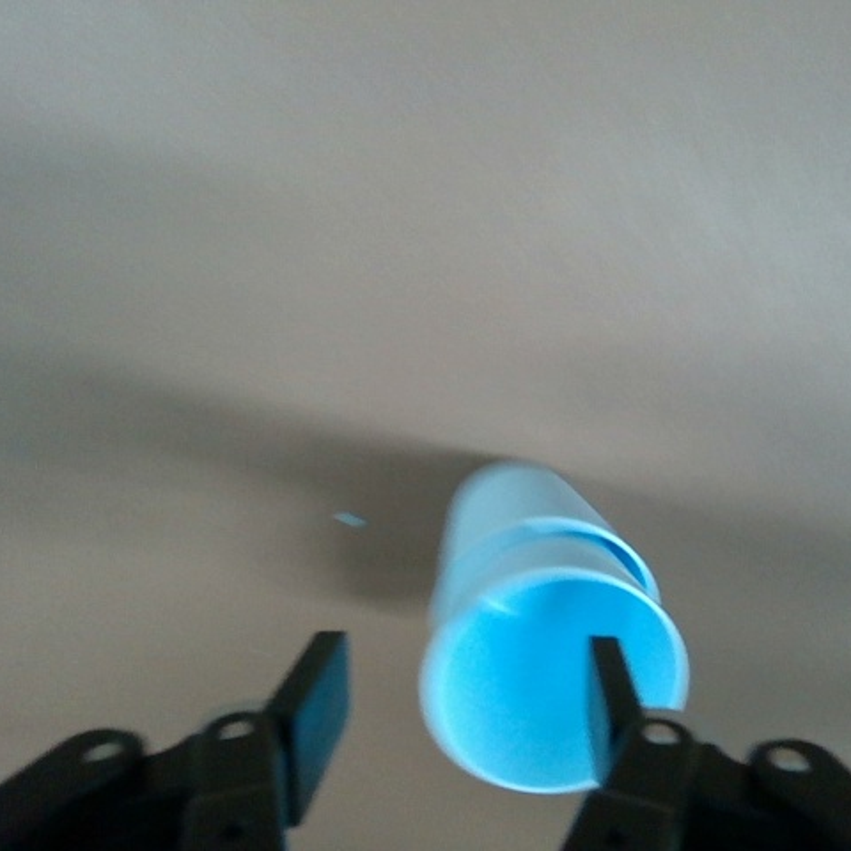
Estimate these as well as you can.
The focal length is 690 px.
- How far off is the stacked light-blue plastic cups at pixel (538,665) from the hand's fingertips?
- 2.5 inches
